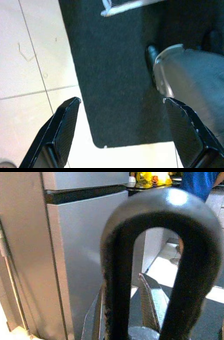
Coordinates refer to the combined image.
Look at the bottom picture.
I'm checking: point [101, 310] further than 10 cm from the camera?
no
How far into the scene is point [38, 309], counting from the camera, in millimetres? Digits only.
886
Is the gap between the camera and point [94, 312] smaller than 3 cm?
no
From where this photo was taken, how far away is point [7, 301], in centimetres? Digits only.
104.5
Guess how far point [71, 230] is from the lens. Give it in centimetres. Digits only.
64.3
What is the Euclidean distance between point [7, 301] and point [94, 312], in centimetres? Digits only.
117.7
